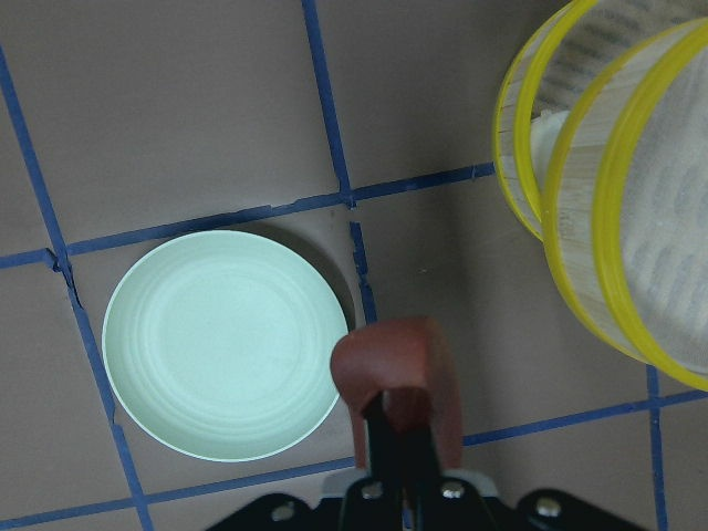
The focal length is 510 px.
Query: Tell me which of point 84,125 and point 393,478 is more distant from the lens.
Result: point 84,125
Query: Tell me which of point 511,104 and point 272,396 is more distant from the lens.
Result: point 272,396
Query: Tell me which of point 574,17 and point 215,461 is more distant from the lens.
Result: point 215,461
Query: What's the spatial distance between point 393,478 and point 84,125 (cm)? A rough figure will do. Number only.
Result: 39
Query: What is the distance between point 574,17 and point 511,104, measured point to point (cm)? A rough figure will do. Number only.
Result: 7
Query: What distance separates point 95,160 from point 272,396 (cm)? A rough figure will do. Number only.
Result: 24
